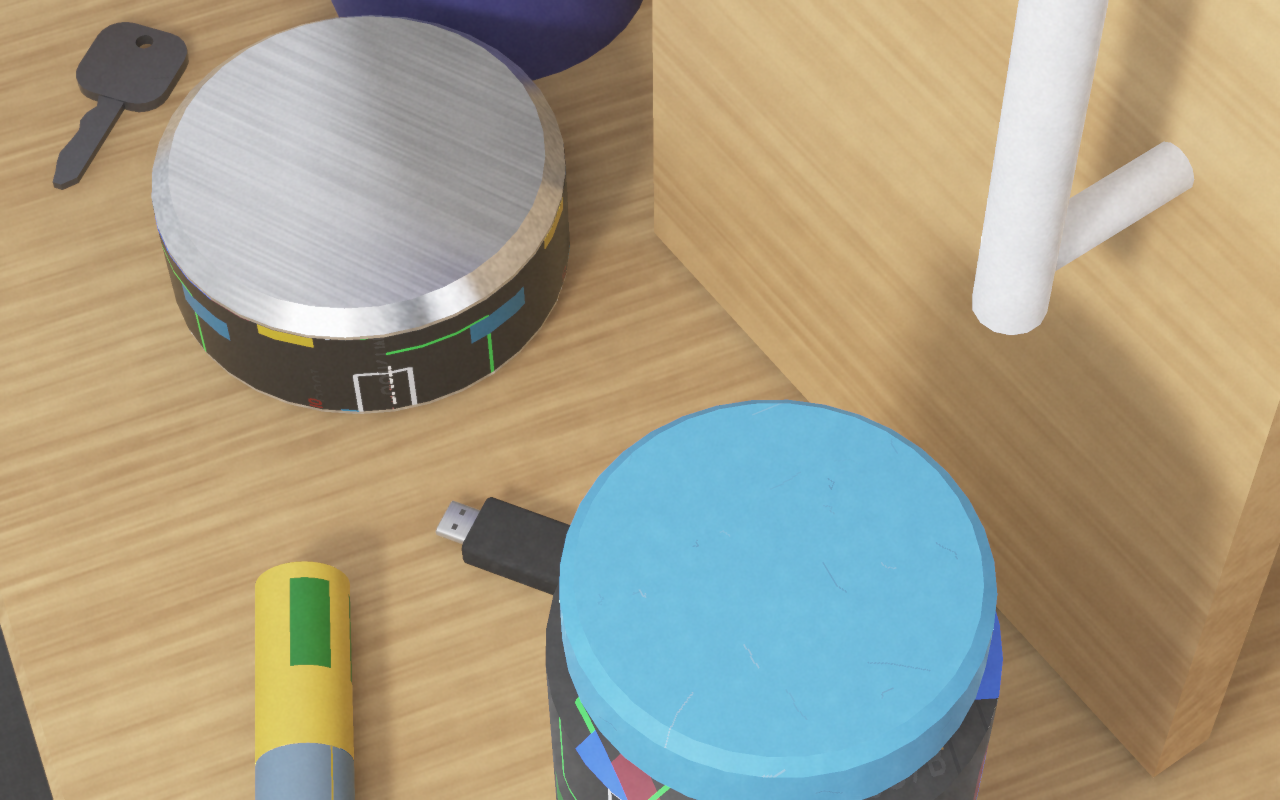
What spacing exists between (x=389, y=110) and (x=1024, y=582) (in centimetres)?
16.3

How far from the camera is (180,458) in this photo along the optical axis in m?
0.547

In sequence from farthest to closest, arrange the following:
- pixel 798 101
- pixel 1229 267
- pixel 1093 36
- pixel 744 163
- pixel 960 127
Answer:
1. pixel 744 163
2. pixel 798 101
3. pixel 960 127
4. pixel 1229 267
5. pixel 1093 36

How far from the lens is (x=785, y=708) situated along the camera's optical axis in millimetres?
353

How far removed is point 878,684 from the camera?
1.165ft

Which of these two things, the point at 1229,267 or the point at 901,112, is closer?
the point at 1229,267

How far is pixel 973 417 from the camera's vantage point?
19.21 inches

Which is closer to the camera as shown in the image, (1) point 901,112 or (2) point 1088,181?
(2) point 1088,181

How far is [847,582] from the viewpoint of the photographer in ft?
1.195

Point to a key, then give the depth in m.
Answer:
(119, 88), 0.599 m

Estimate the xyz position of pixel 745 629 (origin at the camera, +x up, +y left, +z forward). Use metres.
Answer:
(-0.031, -0.014, 0.360)

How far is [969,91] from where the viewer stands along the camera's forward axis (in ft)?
1.407

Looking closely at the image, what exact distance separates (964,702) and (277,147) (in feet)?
0.786

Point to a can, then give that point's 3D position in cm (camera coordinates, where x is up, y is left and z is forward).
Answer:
(363,213), at (3.8, 5.6, 53.7)

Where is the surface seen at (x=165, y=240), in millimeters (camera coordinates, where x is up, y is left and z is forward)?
(32, 96, 539)

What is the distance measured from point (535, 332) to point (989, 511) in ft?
0.358

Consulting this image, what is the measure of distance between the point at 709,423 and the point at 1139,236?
7.7 centimetres

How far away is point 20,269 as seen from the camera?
0.574m

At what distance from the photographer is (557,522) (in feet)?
1.736
